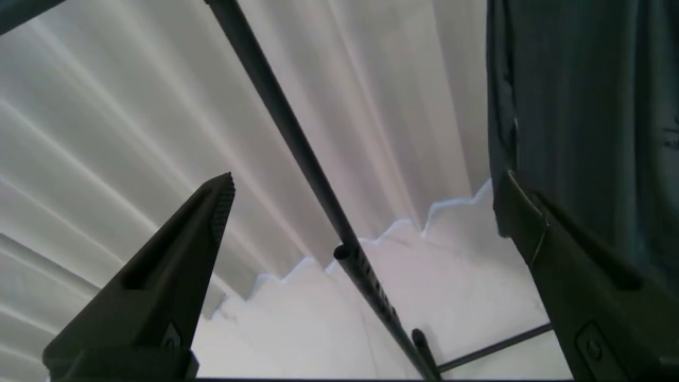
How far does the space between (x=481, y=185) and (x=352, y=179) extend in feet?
1.76

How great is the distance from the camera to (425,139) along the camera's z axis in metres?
1.19

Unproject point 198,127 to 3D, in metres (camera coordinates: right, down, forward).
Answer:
(-0.404, -0.195, 1.008)

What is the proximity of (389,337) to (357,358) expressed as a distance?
0.13 m

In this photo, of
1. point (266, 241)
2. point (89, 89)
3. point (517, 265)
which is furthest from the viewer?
point (266, 241)

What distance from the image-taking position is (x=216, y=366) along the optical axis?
128.9 cm

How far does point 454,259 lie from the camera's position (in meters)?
1.23

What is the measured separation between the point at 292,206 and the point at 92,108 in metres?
0.66

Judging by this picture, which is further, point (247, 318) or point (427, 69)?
point (247, 318)

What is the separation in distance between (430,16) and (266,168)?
2.152 ft

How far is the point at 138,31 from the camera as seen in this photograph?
80.2 cm

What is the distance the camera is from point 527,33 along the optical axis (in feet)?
1.43

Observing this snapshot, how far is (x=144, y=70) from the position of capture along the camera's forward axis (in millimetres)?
869

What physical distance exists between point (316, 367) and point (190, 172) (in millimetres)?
764

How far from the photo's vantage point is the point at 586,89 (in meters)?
0.44

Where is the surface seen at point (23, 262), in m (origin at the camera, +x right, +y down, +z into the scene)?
(-1.032, 0.225, 1.123)

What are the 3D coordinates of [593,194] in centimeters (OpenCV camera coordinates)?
(40.2, 0.1, 53.1)

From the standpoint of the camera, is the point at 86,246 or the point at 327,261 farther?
the point at 327,261

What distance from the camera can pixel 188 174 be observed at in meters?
1.08

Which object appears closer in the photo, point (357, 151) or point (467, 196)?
point (357, 151)

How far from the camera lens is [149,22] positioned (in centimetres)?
79.2

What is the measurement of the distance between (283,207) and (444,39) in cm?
73.9

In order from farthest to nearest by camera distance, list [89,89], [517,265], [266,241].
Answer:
1. [266,241]
2. [517,265]
3. [89,89]
